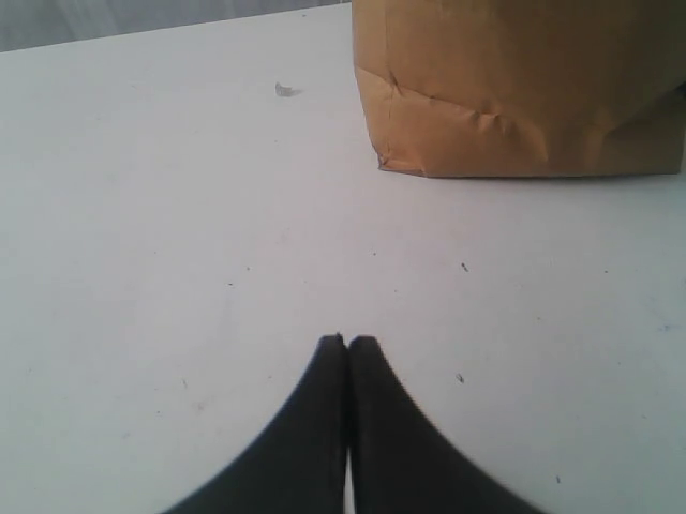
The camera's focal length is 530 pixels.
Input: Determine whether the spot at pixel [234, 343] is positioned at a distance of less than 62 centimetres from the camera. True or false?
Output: True.
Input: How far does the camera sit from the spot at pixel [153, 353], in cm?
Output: About 25.8 centimetres.
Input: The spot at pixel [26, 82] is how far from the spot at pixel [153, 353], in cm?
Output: About 42.6 centimetres.
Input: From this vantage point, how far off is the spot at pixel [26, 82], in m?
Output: About 0.546 metres.
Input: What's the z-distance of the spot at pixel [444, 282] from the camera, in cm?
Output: About 27.7 centimetres.
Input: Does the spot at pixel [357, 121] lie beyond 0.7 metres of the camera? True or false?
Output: False.
